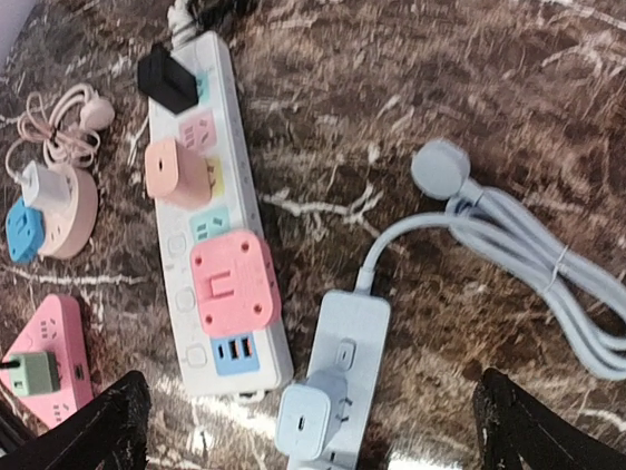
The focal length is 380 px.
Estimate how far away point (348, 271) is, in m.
0.262
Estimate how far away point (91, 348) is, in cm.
31.4
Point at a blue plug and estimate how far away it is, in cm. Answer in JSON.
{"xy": [25, 222], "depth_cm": 32.7}
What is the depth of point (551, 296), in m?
0.200
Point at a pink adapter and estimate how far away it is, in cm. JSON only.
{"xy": [233, 266], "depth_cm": 23.8}
